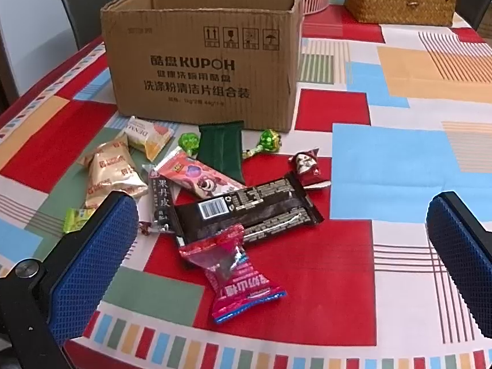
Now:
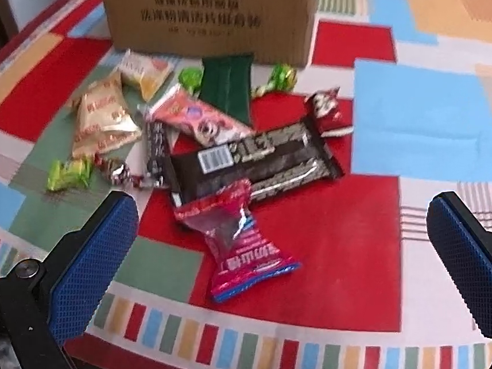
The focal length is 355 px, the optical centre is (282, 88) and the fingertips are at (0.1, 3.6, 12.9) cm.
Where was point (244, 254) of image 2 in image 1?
[239, 283]
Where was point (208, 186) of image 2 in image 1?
[207, 230]
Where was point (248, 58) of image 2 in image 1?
[239, 125]
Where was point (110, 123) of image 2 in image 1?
[120, 178]
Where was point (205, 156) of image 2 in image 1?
[204, 206]
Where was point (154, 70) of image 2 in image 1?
[156, 135]
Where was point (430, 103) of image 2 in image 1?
[400, 157]
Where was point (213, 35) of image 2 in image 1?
[208, 105]
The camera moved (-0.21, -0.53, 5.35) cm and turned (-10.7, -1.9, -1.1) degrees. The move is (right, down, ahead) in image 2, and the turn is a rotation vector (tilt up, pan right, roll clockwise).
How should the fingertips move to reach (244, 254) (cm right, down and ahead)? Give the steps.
Match in image 1: (239, 283)
Lens distortion: too large to triangulate
Estimated depth ≈ 19.8 cm
Right of the camera ≈ -2.3 cm
Down from the camera ≈ 10.1 cm
From the fingertips = (right, down, depth) − fingertips = (-2.3, 10.1, 19.8) − (0.1, 3.6, 12.9) = (-2.4, 6.5, 6.9) cm
Is that point where the fingertips would close? no
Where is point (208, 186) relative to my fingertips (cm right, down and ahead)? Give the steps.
Match in image 1: (207, 230)
Lens distortion: too large to triangulate
Estimated depth ≈ 24.4 cm
Right of the camera ≈ -5.3 cm
Down from the camera ≈ 7.0 cm
From the fingertips = (right, down, depth) − fingertips = (-5.3, 7.0, 24.4) − (0.1, 3.6, 12.9) = (-5.4, 3.4, 11.5) cm
Is that point where the fingertips would close? no
